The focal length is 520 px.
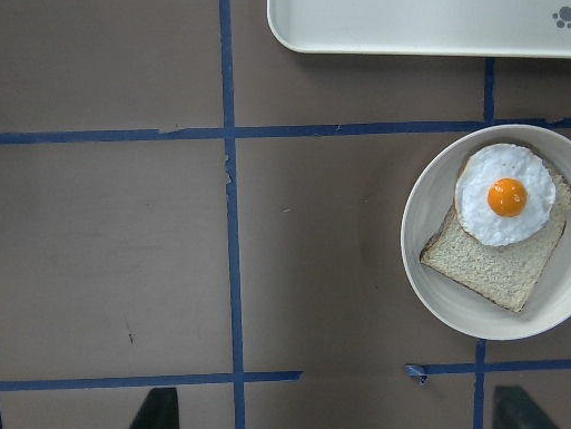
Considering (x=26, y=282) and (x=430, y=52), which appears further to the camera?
(x=26, y=282)

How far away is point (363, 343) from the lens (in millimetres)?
509

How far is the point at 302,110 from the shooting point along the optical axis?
0.476 meters

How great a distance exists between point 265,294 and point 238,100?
0.608 ft

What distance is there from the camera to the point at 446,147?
1.582 ft

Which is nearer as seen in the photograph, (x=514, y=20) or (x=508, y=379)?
(x=514, y=20)

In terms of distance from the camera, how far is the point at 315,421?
520 mm

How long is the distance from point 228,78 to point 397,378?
0.334 metres

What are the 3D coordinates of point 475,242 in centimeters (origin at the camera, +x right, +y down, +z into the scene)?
(17.6, 2.6, 47.5)

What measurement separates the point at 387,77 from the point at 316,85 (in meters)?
0.066

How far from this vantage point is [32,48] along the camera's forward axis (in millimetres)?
465

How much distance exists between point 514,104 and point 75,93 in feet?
1.328

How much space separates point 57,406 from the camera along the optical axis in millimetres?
514

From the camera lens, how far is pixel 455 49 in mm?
465

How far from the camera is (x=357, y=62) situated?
471 millimetres

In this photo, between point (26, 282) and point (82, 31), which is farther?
point (26, 282)

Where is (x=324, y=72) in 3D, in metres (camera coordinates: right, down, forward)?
(0.036, -0.129, 0.472)

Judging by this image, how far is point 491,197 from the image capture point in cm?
45.9

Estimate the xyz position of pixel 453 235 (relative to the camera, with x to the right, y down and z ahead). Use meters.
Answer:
(0.155, 0.020, 0.475)

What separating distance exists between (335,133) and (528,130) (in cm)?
17.1

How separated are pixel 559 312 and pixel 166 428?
457 millimetres
